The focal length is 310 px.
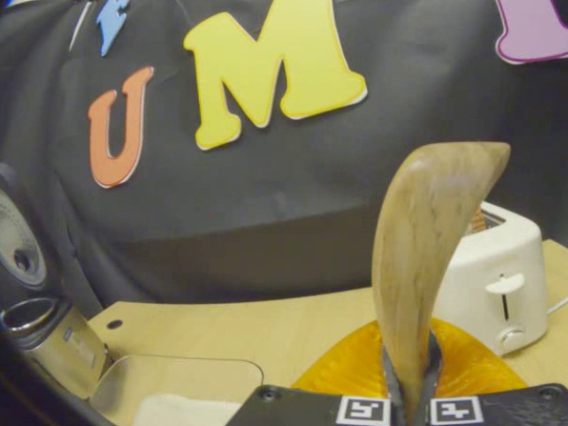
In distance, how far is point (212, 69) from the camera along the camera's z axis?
0.546 m

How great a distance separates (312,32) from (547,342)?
0.593 metres

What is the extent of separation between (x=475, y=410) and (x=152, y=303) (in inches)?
33.13

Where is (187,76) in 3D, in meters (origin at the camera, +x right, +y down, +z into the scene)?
(-0.229, -0.304, 0.582)

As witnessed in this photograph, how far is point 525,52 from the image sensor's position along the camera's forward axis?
28.9 cm

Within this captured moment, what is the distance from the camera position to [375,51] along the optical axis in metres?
0.397

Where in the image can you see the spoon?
(422, 250)

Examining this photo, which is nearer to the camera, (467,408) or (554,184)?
(467,408)

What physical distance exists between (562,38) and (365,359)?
1.712 feet

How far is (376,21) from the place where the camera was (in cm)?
38.7

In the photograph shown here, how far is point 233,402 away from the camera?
30.6cm

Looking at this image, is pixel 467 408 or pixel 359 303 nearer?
pixel 467 408

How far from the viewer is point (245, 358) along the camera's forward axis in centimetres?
40.5

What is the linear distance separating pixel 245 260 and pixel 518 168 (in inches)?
19.84

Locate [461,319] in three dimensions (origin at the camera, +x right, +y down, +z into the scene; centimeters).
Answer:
(14.6, 11.0, 22.7)

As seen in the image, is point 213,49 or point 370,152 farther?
point 213,49

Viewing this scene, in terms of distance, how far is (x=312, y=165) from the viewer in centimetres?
48.5

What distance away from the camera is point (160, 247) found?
0.672m
